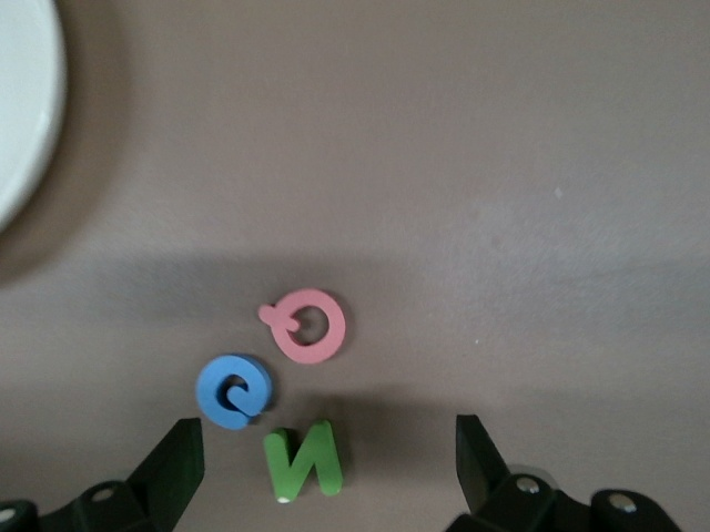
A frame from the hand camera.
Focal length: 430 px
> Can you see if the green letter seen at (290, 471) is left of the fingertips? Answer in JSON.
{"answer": true}
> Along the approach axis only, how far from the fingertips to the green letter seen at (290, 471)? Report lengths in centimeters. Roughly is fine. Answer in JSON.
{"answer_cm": 2}
